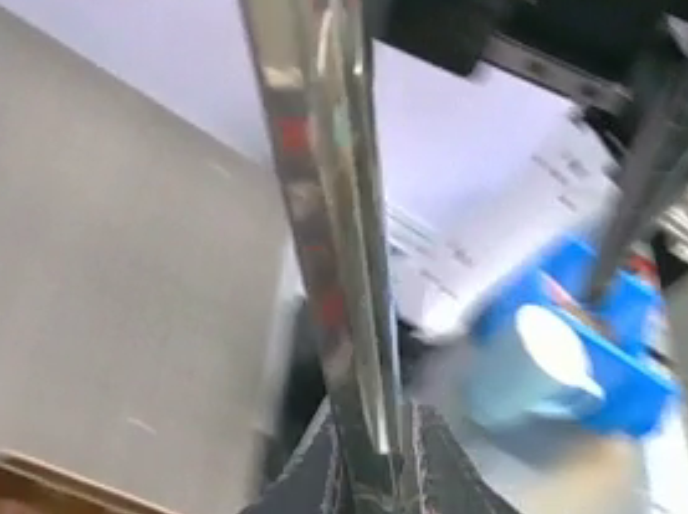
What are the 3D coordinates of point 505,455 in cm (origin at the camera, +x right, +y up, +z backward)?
(15.9, -19.5, -94.4)

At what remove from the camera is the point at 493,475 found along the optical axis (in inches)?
36.03

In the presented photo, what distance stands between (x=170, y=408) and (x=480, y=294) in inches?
9.72

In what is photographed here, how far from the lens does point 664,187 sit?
10.63 inches

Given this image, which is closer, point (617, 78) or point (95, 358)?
point (617, 78)

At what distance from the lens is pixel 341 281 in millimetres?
77

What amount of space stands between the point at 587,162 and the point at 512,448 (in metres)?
0.404

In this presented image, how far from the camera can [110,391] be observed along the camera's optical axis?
0.713 meters

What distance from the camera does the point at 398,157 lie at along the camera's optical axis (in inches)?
41.27

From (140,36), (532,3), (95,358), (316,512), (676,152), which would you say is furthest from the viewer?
(140,36)

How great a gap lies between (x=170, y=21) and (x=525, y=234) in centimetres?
43.7

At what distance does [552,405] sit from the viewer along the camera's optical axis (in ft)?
3.072

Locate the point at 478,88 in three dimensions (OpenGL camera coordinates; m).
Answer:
(0.134, 0.167, -0.967)

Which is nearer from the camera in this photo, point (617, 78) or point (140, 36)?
point (617, 78)

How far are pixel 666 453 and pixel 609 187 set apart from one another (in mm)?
624

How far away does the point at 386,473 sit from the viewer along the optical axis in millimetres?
107

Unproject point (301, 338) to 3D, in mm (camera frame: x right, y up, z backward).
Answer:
(-36, -72, -860)

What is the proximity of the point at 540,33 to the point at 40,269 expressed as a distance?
0.521 metres

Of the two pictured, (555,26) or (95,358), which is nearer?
(555,26)

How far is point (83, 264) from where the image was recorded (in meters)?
0.771

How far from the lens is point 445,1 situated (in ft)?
1.023

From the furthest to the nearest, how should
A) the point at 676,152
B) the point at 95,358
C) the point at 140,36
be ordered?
the point at 140,36 → the point at 95,358 → the point at 676,152

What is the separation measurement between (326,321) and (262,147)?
0.952m
